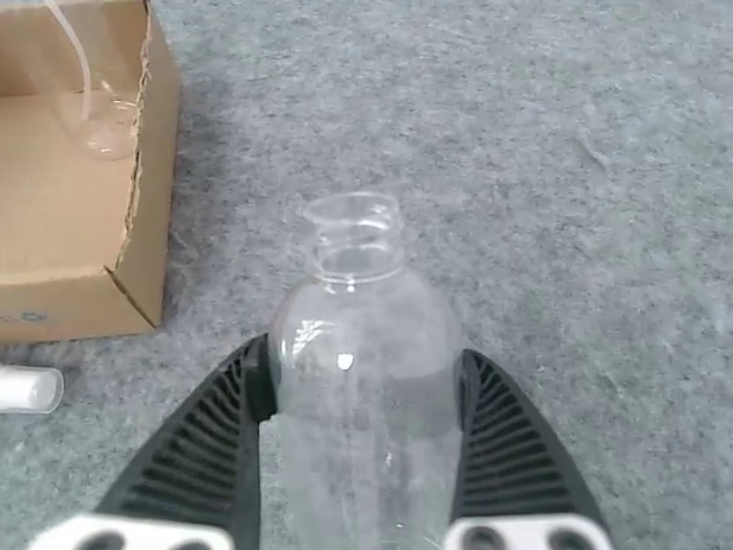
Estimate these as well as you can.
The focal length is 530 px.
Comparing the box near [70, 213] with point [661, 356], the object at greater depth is the box near [70, 213].
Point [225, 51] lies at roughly 31.4 centimeters from the camera.
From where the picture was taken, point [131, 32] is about 26.8 centimeters away.
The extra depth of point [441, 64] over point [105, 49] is 4.1 centimeters.
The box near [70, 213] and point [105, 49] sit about 8.1 centimeters from each other.
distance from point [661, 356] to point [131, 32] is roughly 28.7 centimeters
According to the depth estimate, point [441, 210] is 25.6 centimeters from the camera.
